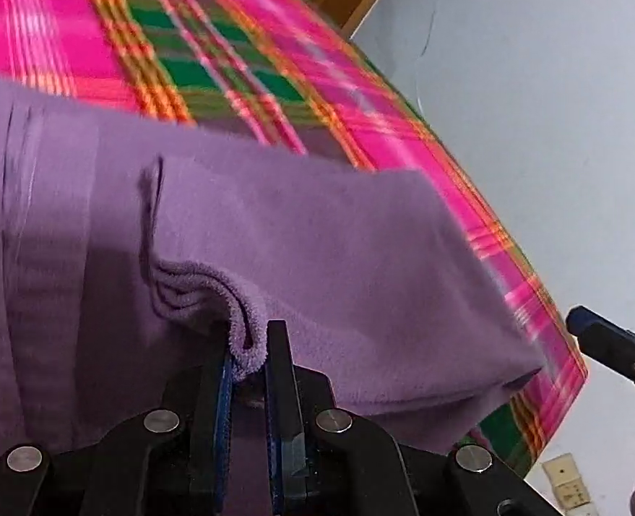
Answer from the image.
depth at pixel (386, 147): 354 millimeters
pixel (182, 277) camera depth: 132 millimeters
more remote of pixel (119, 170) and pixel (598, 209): Pixel (598, 209)
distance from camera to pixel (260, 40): 356 millimeters
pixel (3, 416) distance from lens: 85 millimeters
